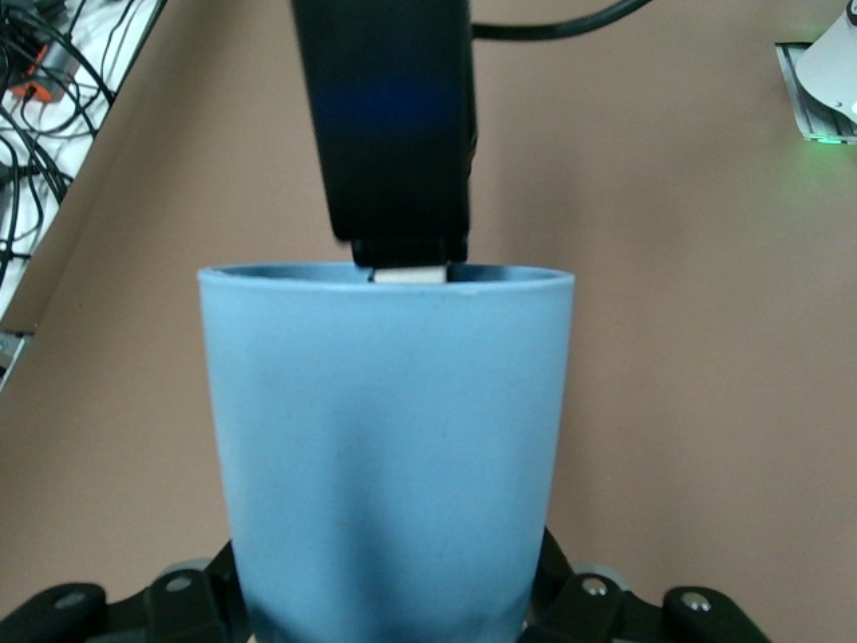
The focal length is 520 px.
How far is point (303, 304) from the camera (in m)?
0.075
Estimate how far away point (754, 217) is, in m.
0.626
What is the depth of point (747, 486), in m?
0.485
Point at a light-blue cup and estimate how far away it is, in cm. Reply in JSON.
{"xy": [388, 414], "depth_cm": 8.1}
